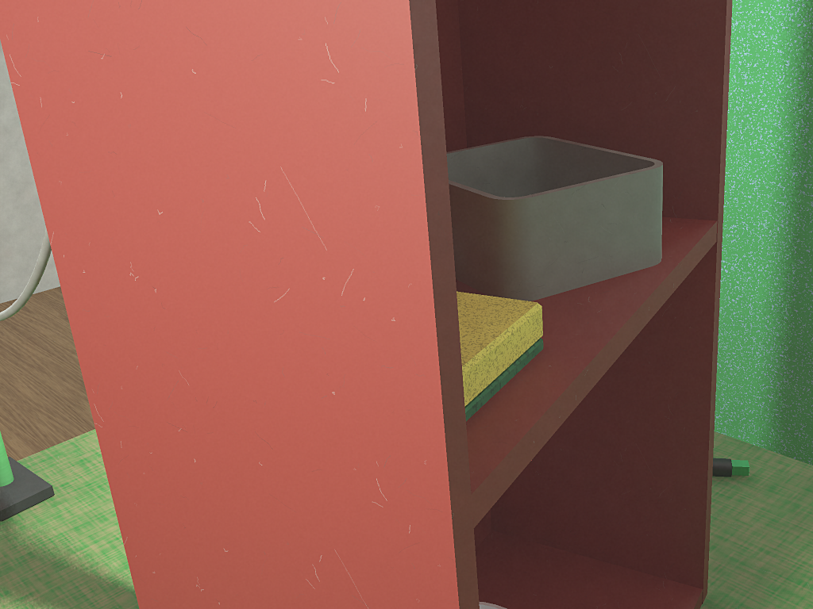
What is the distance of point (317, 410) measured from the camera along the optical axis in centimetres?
32.5

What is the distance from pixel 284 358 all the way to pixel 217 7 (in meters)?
0.122

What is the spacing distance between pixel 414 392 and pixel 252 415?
3.14 inches

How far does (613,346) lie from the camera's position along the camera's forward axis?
1.437 feet

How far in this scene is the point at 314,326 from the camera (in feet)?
1.018

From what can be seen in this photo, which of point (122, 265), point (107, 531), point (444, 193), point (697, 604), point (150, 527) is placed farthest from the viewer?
point (107, 531)

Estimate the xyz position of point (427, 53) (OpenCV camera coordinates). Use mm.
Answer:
(6, -72, 258)

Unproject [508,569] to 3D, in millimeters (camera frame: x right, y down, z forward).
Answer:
(85, 220, 743)

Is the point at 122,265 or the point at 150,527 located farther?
the point at 150,527

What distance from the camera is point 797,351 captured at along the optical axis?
1.054 metres

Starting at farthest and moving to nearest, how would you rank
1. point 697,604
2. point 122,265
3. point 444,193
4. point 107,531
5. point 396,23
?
point 107,531 → point 697,604 → point 122,265 → point 444,193 → point 396,23

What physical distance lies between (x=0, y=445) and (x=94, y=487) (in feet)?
0.341

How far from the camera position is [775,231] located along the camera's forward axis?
102.8 cm

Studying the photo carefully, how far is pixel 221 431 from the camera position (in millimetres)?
358

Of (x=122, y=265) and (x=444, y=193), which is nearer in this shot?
(x=444, y=193)

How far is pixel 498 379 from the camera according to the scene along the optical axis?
39.1 centimetres

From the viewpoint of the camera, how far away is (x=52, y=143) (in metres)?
0.350

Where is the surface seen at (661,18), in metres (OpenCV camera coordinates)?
(0.161, -0.180, 0.564)

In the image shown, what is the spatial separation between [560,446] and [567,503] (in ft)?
0.173

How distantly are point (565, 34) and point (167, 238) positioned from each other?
0.366m

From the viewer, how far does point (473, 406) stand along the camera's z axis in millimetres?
372

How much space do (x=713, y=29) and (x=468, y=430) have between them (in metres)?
0.332

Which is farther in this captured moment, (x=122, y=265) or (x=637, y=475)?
(x=637, y=475)
